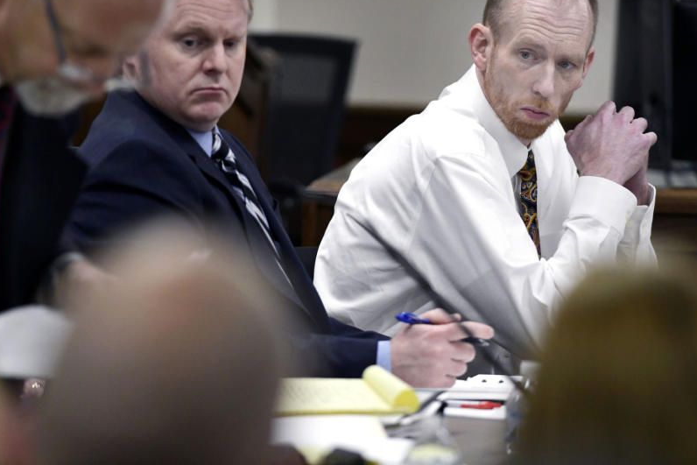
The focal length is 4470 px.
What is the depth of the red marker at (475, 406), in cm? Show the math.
Edge pixels: (448, 405), (503, 405)
Actual span across the view ~ 6.9 cm
Span in the image = 503 - 448 = 55 px
Depth = focal length * actual span / span in the image = 4470 * 6.9 / 55 = 560.8 cm
